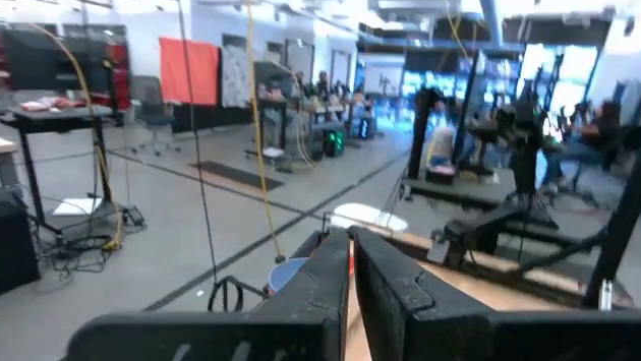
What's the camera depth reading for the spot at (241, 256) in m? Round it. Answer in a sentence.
In this image, the depth of the spot at (241, 256) is roughly 2.5 metres.
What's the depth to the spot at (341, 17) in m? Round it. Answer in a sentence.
Along the camera's viewing axis, the spot at (341, 17) is 5.3 metres out.
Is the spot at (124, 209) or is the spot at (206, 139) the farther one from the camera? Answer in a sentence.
Between the spot at (124, 209) and the spot at (206, 139), the greater distance from the camera belongs to the spot at (206, 139).
